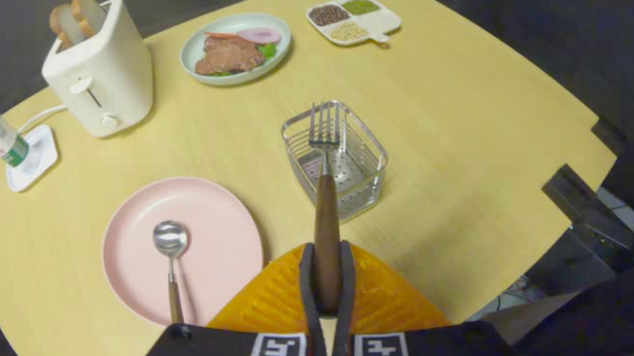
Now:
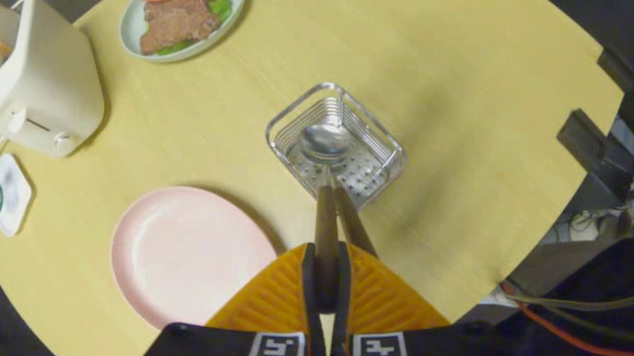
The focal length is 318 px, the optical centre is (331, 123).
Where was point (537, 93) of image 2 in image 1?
[527, 149]
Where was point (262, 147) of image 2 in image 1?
[278, 166]
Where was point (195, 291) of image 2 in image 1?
[174, 273]
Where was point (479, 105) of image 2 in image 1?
[471, 155]
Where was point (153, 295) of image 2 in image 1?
[132, 272]
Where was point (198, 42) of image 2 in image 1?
[244, 72]
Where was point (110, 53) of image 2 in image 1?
[166, 69]
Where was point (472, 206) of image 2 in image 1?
[452, 238]
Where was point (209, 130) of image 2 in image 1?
[234, 143]
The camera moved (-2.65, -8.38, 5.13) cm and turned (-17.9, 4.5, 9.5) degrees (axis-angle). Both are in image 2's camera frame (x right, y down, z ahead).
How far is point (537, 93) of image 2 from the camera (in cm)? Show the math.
Same point in image 1: (527, 149)
Lens distortion: too large to triangulate
Estimated depth ≈ 35.9 cm
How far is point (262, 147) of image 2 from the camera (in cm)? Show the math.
Same point in image 1: (278, 166)
Lens distortion: too large to triangulate
Estimated depth ≈ 34.9 cm
